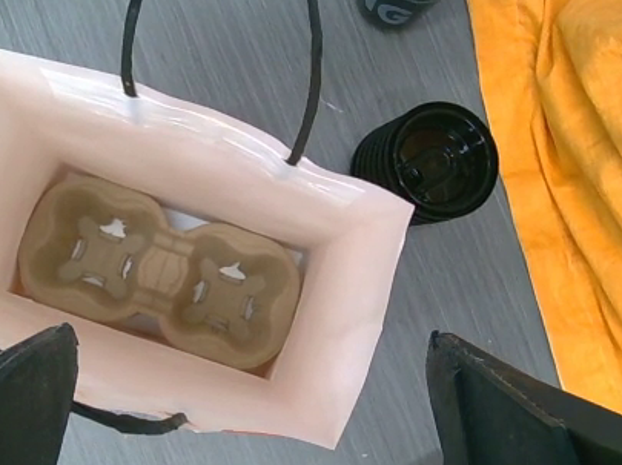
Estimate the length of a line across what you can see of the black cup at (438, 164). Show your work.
Actual span: about 9.3 cm
Opposite edges: (389, 123), (483, 202)
Span in the image = sqrt((483 - 389)^2 + (202 - 123)^2) = 123 px
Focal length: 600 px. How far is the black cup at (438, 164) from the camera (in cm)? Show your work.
Distance from the camera = focal length * actual span / span in the image = 600 * 9.3 / 123 = 45.4 cm
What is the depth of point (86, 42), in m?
0.515
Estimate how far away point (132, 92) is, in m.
0.257
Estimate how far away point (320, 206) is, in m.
0.312
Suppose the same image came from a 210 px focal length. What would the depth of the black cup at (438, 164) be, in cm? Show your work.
Distance from the camera = focal length * actual span / span in the image = 210 * 9.3 / 123 = 15.9 cm
